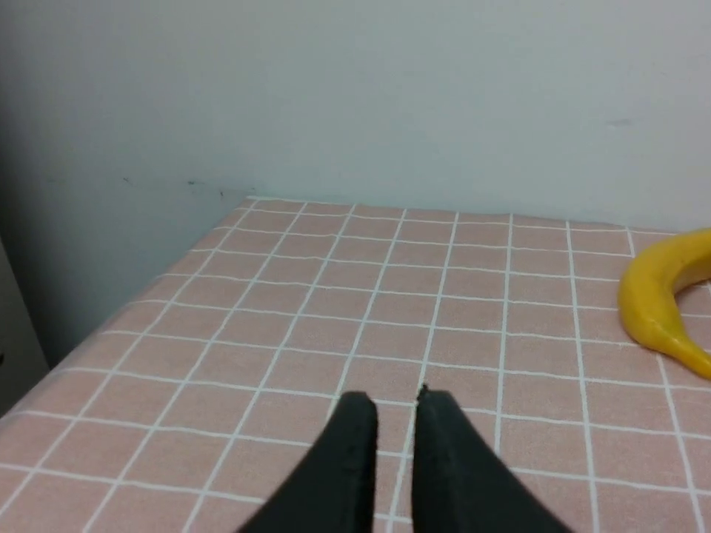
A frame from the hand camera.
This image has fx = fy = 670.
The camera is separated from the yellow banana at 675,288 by 43 centimetres.
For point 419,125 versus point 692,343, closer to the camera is point 692,343.
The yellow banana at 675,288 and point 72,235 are 57 centimetres apart.
